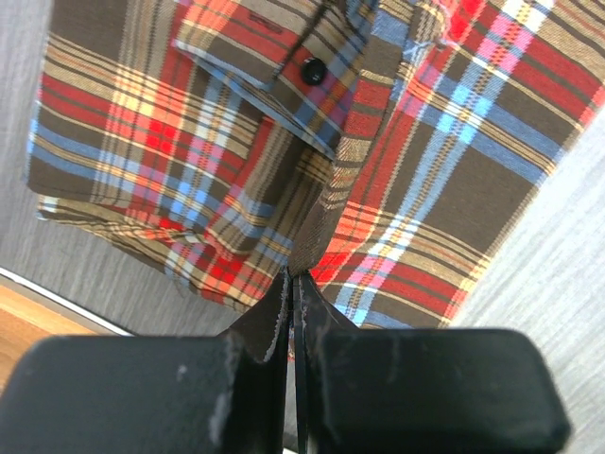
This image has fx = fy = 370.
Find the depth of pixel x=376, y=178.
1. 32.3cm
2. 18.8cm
2

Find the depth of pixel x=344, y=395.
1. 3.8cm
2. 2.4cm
1

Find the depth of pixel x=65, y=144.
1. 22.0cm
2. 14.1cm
1

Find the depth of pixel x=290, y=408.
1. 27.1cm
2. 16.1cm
1

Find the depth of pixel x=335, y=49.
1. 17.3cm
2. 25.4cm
1

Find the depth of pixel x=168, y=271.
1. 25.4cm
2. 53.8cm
1

